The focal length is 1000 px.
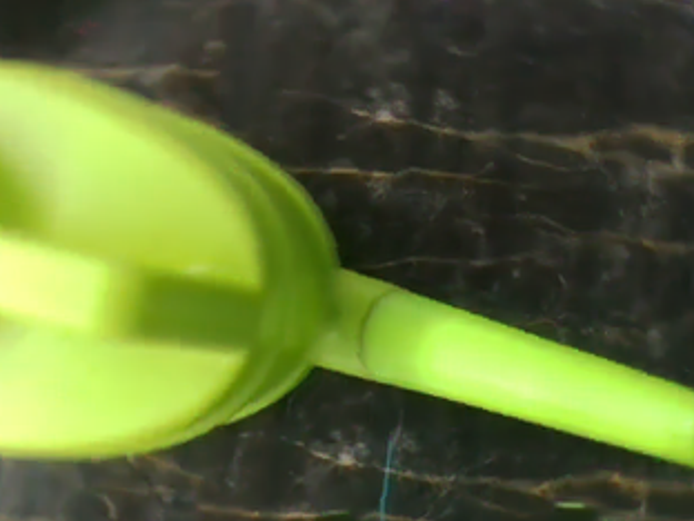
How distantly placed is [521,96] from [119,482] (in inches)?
9.29

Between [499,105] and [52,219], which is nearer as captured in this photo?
[52,219]

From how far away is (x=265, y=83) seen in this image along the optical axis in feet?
1.449

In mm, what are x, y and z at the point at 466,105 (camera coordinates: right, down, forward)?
(51, -67, 432)

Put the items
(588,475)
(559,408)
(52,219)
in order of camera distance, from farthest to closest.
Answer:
(588,475) → (559,408) → (52,219)

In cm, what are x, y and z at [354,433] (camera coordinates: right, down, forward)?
(0.3, 7.3, 42.9)

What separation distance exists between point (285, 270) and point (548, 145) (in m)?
0.179

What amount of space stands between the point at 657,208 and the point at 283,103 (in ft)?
0.551

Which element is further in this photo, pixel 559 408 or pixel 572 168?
pixel 572 168

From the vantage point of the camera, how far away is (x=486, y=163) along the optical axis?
1.410 ft

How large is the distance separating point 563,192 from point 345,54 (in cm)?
11.2

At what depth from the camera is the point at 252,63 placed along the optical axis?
443mm

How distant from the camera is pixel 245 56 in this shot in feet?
1.454

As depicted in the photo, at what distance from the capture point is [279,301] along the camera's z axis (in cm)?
28.7

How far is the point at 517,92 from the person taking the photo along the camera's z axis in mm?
430

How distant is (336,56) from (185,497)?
0.198 m

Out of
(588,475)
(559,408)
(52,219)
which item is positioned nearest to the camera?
(52,219)

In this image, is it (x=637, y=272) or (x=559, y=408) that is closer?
(x=559, y=408)

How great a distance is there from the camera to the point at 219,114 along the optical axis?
1.452ft

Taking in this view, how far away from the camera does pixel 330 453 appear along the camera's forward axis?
0.430 metres

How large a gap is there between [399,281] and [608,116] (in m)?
0.116

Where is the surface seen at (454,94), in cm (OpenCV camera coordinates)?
(4.7, -7.2, 43.3)

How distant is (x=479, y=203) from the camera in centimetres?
42.9
